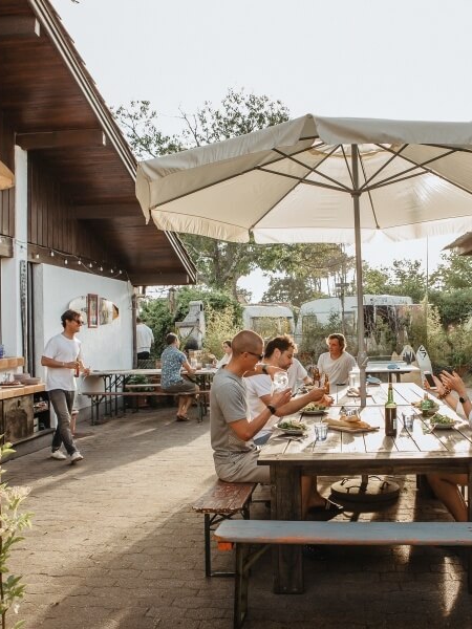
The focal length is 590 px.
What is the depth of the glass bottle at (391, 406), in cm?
359.8
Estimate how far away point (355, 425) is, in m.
3.77
